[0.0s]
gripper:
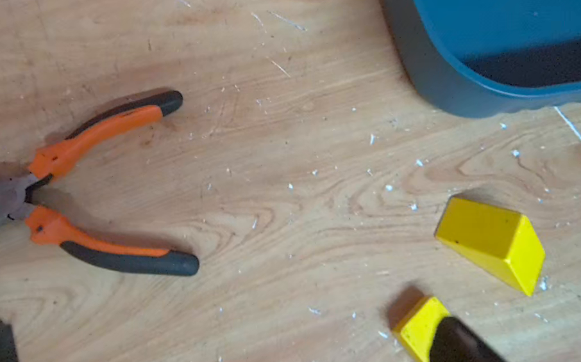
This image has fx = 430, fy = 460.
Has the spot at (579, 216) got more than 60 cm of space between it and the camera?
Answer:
No
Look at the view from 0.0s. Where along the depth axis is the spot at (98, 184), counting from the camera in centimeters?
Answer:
27.6 cm
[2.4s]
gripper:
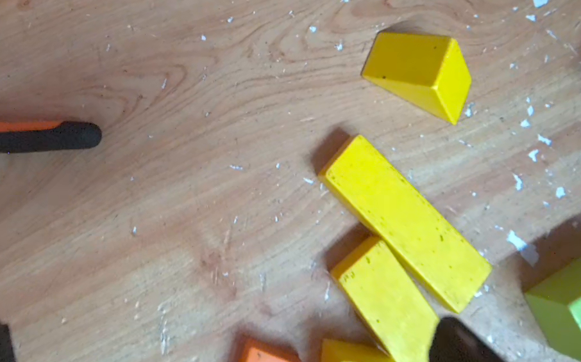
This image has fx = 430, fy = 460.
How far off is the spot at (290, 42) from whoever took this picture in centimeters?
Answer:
24.1 cm
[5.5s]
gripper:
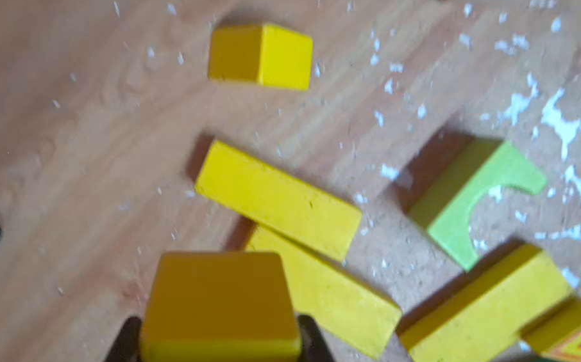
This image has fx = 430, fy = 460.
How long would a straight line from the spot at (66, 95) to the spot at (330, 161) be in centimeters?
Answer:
16.0 cm
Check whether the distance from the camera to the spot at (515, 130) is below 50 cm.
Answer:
Yes
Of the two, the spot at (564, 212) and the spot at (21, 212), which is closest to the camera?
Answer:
The spot at (21, 212)
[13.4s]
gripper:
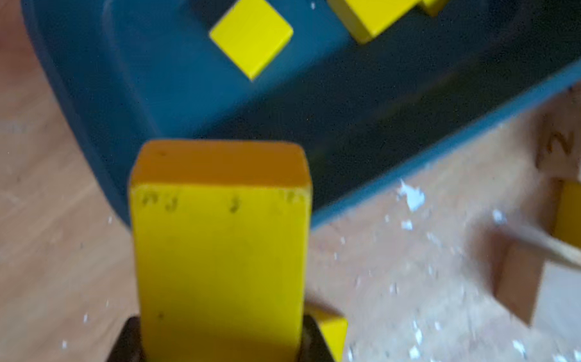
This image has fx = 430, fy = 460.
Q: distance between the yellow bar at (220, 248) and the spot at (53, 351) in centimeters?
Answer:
22.3 cm
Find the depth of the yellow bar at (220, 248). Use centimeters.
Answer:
7.2 cm
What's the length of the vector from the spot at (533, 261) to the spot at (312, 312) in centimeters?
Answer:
10.6 cm
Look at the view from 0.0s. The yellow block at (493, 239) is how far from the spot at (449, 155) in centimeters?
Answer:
5.8 cm
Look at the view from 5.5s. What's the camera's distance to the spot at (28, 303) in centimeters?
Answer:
25.1 cm
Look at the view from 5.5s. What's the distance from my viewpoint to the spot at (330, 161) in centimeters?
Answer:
26.0 cm
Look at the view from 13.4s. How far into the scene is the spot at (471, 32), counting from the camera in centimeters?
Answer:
23.4 cm
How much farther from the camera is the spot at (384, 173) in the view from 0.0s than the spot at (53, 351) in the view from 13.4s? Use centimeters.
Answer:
6.1 cm
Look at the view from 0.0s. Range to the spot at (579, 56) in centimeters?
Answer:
33.5 cm
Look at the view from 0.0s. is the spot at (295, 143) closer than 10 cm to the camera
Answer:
No
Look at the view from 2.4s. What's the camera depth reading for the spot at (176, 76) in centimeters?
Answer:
22.6 cm
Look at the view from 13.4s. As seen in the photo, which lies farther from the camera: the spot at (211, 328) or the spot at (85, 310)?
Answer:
The spot at (85, 310)
